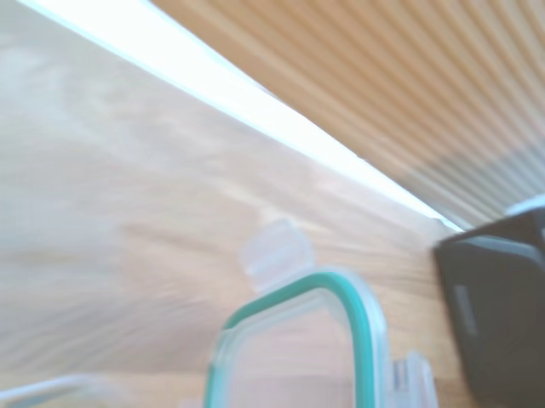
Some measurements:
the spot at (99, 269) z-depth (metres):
0.34
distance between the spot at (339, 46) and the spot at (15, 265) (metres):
0.36
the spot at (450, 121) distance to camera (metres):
0.67
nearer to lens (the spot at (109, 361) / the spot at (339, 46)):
spot at (109, 361)
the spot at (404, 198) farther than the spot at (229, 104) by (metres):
0.28
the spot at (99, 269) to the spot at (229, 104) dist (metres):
0.25
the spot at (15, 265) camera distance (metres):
0.30
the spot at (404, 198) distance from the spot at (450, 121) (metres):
0.17
